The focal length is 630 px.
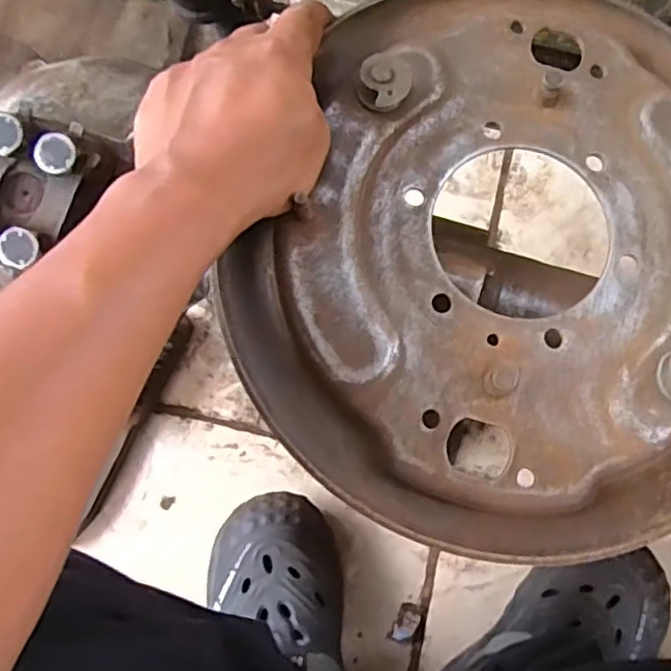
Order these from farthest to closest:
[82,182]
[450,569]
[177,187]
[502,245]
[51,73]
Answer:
[502,245] → [450,569] → [51,73] → [82,182] → [177,187]

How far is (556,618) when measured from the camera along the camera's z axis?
54.4 cm

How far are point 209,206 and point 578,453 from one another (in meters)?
0.199

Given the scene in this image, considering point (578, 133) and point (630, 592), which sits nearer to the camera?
point (578, 133)

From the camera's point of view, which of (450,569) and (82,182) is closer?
(82,182)

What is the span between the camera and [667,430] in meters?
0.289

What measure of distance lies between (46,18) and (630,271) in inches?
30.02

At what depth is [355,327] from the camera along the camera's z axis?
0.986 ft

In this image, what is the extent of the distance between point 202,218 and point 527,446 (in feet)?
0.581

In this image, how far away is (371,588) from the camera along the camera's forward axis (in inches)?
24.39

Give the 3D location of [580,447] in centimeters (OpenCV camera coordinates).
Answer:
(11.5, 5.2, 29.1)

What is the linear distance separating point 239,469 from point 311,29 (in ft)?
1.513

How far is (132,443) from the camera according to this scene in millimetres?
666

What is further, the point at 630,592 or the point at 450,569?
the point at 450,569

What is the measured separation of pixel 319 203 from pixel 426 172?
57 millimetres

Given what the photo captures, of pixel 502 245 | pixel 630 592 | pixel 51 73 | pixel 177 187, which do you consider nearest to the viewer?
pixel 177 187

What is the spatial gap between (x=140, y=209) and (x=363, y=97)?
132 millimetres

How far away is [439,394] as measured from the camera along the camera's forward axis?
0.298 m

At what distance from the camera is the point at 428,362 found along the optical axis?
0.301 m

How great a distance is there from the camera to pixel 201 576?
0.635 meters

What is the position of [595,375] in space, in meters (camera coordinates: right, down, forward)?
(0.125, 0.019, 0.295)

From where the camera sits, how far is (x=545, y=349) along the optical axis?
0.983 feet

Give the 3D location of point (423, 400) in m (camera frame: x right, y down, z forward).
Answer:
(0.042, 0.030, 0.299)
